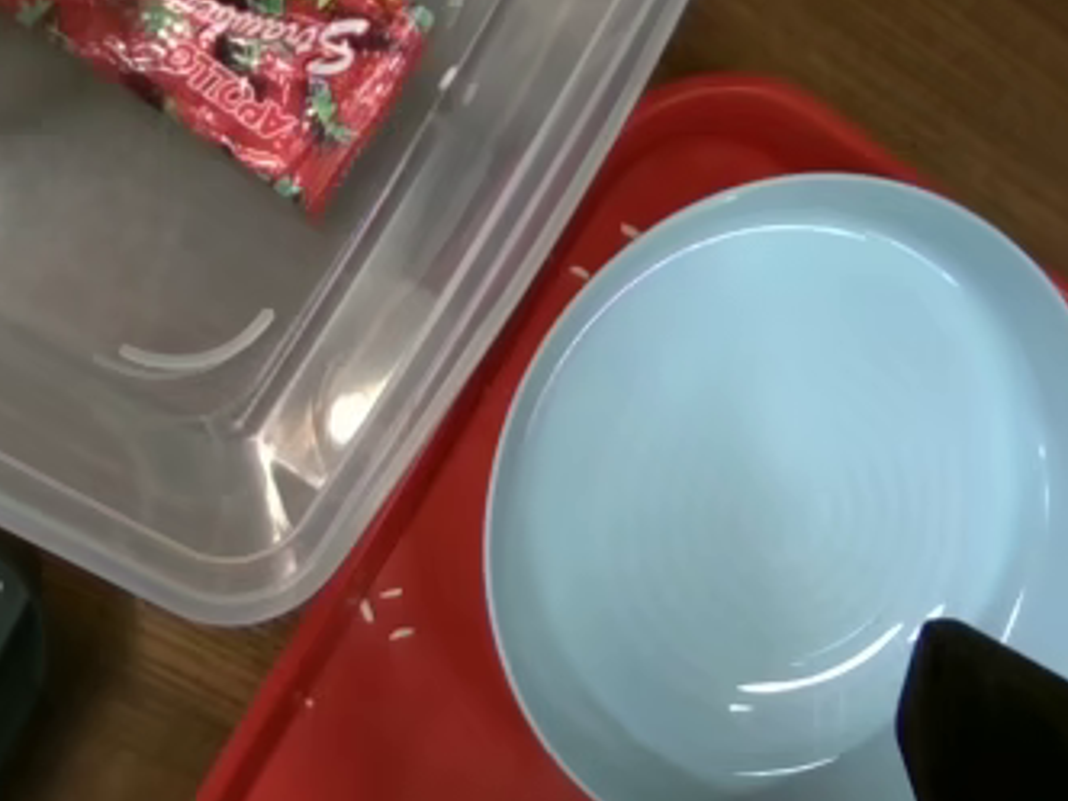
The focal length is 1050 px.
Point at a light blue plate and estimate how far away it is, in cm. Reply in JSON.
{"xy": [805, 464], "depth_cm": 29.4}
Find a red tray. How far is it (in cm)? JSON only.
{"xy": [384, 780], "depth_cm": 27.7}
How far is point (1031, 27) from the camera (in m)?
0.303
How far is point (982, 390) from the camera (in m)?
0.301
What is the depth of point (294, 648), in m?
0.268
